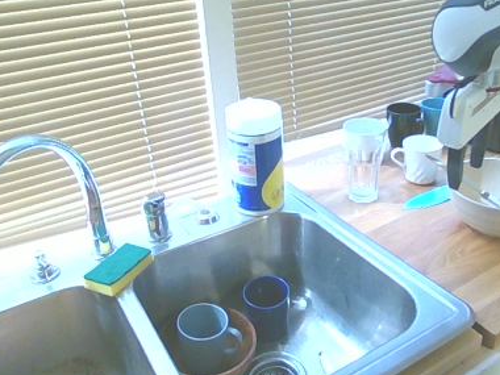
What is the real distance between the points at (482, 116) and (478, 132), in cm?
8.5
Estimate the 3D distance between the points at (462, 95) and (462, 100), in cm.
1.0
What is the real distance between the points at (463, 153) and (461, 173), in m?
0.035
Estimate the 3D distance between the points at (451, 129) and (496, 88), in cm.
9.9
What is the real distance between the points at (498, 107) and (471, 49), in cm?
26.7
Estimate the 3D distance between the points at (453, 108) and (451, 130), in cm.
3.2
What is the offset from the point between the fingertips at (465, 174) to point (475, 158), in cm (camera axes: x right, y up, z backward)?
2.5, 2.5, -2.1
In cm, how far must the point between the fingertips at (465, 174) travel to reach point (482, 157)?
4.4
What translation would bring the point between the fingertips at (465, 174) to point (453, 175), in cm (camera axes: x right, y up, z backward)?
-3.5, 0.1, 4.5
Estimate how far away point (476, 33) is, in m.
0.570
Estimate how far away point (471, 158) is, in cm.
86.7
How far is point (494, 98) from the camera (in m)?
0.783
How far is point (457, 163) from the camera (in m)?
0.779
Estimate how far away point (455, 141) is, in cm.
71.7
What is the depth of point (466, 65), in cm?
60.0
